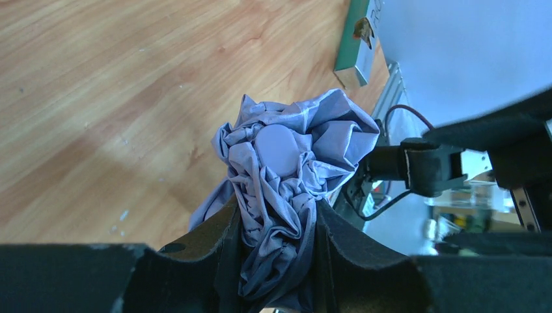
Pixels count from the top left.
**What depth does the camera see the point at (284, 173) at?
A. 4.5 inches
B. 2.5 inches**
A. 4.5 inches

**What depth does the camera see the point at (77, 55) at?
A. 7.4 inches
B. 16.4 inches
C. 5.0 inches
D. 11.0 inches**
A. 7.4 inches

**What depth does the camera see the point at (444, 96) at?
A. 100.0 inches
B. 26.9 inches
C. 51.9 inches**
B. 26.9 inches

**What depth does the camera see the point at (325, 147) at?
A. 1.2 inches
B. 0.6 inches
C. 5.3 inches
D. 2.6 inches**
C. 5.3 inches

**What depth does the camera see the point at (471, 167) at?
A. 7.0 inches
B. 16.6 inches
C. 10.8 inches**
B. 16.6 inches

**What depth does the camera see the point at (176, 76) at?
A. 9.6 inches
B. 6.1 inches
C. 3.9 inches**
A. 9.6 inches

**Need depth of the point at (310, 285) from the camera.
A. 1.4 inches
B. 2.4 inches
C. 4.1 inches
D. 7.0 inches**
C. 4.1 inches

